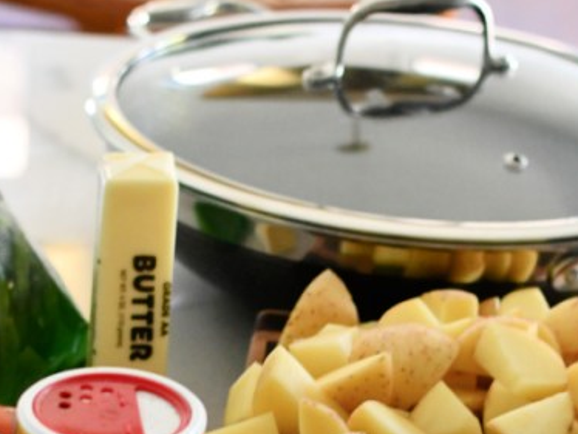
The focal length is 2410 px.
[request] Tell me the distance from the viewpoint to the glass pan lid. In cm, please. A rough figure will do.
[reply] Around 118 cm.
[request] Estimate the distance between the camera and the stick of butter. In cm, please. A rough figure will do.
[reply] Around 102 cm.
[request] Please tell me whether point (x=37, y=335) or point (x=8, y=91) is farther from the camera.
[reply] Point (x=8, y=91).
